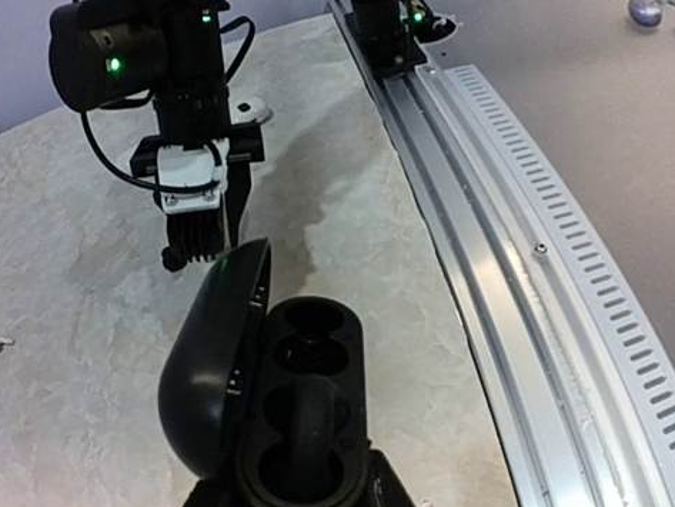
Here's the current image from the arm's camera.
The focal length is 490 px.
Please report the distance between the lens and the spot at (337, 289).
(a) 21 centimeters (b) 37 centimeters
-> b
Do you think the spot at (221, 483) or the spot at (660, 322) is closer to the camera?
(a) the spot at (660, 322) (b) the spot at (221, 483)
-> b
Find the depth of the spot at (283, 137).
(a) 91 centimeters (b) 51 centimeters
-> b
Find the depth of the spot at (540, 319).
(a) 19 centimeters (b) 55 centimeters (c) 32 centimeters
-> c
